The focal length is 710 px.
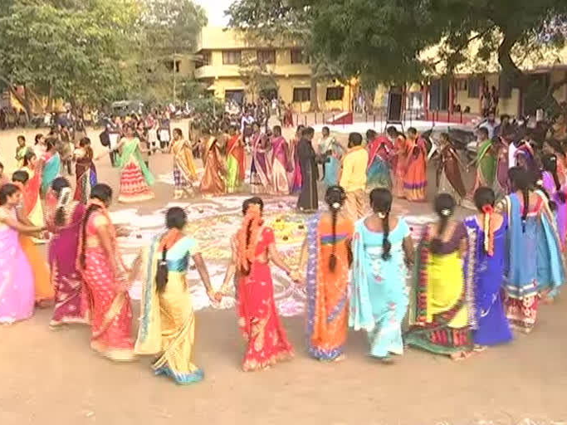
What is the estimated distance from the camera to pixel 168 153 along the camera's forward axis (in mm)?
22254

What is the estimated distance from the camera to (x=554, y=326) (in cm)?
628

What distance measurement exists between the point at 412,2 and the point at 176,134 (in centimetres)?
483

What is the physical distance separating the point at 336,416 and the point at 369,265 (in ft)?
3.86

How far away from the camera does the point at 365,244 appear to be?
531 centimetres

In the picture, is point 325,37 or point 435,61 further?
point 435,61

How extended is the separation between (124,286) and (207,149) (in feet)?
26.7

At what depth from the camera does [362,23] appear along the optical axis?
11.8 meters

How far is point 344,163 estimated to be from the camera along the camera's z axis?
30.9 ft

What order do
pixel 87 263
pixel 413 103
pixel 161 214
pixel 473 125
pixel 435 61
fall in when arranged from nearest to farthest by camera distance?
pixel 87 263, pixel 161 214, pixel 435 61, pixel 473 125, pixel 413 103

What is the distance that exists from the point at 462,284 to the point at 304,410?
1.60 meters

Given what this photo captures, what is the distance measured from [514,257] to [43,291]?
4.50m

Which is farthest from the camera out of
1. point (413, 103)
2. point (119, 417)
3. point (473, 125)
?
point (413, 103)

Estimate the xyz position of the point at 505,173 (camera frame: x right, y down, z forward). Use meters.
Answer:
(3.10, -0.55, 9.99)

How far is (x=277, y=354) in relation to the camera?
5.53m

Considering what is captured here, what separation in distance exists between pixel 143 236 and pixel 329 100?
43671mm

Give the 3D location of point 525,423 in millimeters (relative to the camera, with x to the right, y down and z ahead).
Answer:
(1526, 1335, 4527)

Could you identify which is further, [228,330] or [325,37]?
[325,37]

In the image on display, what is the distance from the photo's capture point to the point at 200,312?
6913 millimetres

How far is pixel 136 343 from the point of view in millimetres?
5413

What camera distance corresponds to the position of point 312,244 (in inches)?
213

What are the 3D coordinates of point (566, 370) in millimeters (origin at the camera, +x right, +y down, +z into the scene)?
(2111, 1179, 5347)

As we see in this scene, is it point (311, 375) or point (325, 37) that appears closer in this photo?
point (311, 375)
